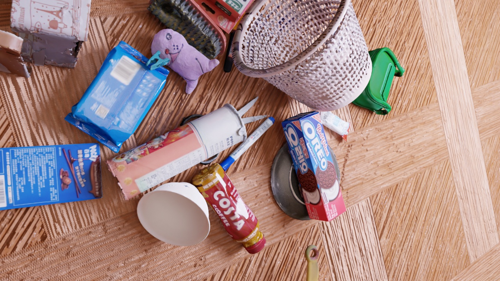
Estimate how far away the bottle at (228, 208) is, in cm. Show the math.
Edge pixels: (203, 168), (261, 250)
True size parallel to the image plane ≈ 17.7 cm
Apparent size = sqrt((261 - 203)^2 + (250 - 168)^2) = 100 px
Focal length ≈ 360 px
Distance = focal length * true size / apparent size = 360 * 17.7 / 100 = 63.7 cm
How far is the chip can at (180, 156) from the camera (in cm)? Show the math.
Edge pixels: (112, 173), (252, 104)
True size parallel to the image plane ≈ 25.2 cm
Apparent size = sqrt((252 - 112)^2 + (173 - 104)^2) = 156 px
Distance = focal length * true size / apparent size = 360 * 25.2 / 156 = 58.2 cm
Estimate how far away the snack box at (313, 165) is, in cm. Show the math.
Edge pixels: (300, 113), (330, 220)
True size parallel to the image plane ≈ 21.5 cm
Apparent size = sqrt((330 - 300)^2 + (220 - 113)^2) = 111 px
Distance = focal length * true size / apparent size = 360 * 21.5 / 111 = 69.7 cm
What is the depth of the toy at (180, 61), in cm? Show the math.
Edge pixels: (156, 33), (201, 75)
True size parallel to the image plane ≈ 10.3 cm
Apparent size = sqrt((201 - 156)^2 + (75 - 33)^2) = 62 px
Distance = focal length * true size / apparent size = 360 * 10.3 / 62 = 59.8 cm
